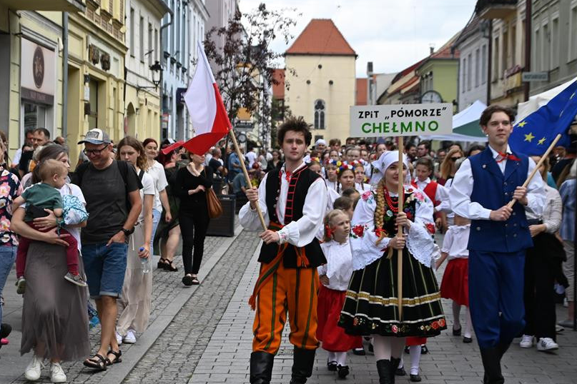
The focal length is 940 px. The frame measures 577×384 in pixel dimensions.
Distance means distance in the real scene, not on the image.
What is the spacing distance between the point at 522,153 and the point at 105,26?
2090 cm

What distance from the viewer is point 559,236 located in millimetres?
9655

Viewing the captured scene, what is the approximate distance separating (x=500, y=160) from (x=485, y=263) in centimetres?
76

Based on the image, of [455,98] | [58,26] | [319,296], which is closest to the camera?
[319,296]

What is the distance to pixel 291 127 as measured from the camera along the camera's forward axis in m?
6.61

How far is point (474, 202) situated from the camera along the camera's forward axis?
668cm

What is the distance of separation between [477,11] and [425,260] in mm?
38090

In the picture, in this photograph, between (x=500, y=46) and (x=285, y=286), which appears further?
(x=500, y=46)

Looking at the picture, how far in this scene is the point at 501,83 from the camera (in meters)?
42.7

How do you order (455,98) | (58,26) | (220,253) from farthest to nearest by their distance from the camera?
(455,98)
(58,26)
(220,253)

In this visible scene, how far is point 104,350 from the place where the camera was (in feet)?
24.5

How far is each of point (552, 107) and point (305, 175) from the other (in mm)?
2716

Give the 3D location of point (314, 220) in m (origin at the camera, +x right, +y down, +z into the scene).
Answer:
(0.18, 0.19, 6.37)

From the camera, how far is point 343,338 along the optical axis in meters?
7.30

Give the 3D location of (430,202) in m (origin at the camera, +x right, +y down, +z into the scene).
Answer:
(1.07, 0.08, 7.12)

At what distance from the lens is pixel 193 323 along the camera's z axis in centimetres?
985

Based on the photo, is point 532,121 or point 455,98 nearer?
point 532,121

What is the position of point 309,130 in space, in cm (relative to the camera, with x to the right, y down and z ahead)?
(15, -44, 674)

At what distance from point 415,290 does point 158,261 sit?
8.20 m

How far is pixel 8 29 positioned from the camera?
17900 mm

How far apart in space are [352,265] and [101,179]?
2.12m

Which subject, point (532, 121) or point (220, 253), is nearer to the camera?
point (532, 121)

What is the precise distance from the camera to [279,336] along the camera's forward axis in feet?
21.2
